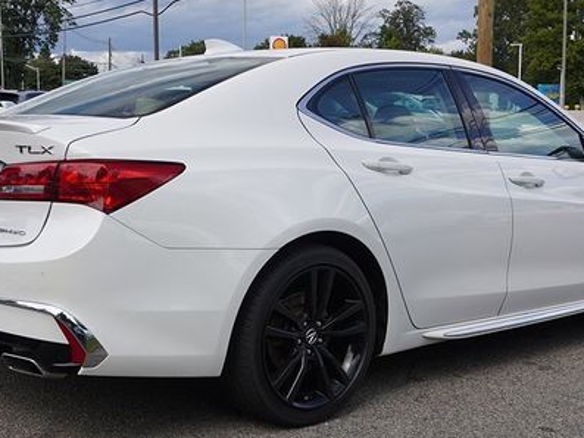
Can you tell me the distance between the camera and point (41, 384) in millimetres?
4361

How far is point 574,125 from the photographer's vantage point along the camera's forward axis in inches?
210

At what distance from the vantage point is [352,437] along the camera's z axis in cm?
379

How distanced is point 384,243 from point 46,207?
1.44 metres

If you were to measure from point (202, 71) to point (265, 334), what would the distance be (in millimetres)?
1285

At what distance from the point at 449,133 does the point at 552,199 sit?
0.74 metres

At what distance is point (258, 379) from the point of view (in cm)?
368

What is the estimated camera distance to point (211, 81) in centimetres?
404

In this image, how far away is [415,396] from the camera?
436 cm

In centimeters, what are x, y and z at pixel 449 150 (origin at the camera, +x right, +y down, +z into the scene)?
(75, -32, 452)

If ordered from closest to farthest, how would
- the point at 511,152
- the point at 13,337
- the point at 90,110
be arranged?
the point at 13,337 → the point at 90,110 → the point at 511,152

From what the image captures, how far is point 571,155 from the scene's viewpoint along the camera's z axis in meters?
5.23

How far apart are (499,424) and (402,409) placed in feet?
1.41

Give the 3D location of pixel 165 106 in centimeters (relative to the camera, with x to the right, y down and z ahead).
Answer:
(-50, -45, 379)

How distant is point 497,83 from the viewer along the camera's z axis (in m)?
5.03

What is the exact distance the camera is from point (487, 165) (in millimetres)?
4639

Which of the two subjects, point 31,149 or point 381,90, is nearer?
point 31,149

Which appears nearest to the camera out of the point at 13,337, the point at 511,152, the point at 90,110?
the point at 13,337

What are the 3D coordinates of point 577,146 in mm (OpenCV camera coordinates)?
(1582, -403, 5295)

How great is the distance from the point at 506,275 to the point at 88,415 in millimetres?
2109

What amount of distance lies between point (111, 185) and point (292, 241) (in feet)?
2.52

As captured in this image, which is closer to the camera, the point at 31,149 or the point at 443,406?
the point at 31,149
